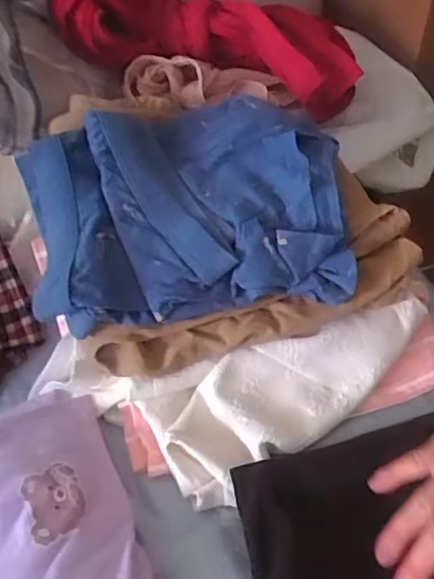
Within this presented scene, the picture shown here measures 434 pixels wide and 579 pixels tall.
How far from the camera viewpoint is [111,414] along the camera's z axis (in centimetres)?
50.1

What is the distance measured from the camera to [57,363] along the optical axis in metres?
0.50

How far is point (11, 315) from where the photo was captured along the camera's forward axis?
1.820 ft

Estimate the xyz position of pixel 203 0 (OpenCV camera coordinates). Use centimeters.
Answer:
(-1.6, -34.5, 72.0)

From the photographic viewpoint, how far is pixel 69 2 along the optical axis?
643 millimetres

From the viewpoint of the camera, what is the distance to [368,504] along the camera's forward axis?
0.44 meters

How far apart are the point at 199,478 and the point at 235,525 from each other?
0.139 feet

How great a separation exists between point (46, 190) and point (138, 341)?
161mm

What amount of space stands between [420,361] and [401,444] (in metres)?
0.09

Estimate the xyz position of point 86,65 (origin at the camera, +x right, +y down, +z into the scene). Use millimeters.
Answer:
(-141, -245, 675)

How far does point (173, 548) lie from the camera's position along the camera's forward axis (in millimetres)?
440

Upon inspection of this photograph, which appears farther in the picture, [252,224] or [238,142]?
[238,142]

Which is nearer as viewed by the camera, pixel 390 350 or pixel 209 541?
pixel 209 541

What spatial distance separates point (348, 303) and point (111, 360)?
192 mm

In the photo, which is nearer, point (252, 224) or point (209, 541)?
point (209, 541)

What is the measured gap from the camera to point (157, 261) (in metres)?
0.47

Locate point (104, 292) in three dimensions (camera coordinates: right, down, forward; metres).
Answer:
(-0.080, 0.002, 0.448)

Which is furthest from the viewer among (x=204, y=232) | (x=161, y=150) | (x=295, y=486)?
(x=161, y=150)

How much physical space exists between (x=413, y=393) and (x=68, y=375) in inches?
11.40

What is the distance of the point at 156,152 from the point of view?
54.2 centimetres

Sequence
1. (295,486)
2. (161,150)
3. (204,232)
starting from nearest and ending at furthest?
(295,486)
(204,232)
(161,150)

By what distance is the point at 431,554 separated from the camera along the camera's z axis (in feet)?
1.34

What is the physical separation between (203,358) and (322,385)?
0.332ft
